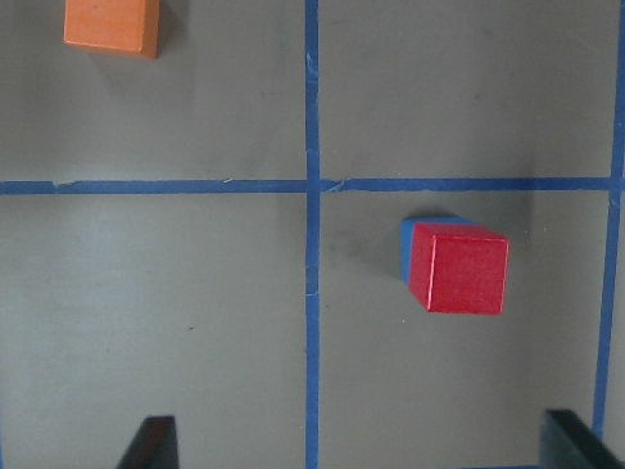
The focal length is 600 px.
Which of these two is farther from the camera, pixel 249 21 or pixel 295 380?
pixel 295 380

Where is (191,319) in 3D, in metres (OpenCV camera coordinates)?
(-0.092, 0.064, 0.457)

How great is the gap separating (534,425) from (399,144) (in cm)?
25.6

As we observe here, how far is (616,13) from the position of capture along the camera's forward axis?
0.44m

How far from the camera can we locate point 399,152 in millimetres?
446

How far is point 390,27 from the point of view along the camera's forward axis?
1.409ft

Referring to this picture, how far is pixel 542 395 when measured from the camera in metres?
0.49

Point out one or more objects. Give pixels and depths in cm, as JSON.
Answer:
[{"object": "blue block", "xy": [406, 246], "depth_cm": 43.8}]

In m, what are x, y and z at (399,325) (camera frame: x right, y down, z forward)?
(0.068, 0.071, 0.470)

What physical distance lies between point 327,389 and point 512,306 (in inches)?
6.29

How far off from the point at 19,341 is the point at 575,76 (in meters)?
0.46

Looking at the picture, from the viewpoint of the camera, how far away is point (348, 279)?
46.0cm

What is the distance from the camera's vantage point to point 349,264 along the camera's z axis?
0.46m

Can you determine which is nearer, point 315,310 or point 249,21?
point 249,21

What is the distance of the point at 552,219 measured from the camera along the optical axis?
464mm

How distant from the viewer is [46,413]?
0.46 meters

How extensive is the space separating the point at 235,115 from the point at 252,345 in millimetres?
175
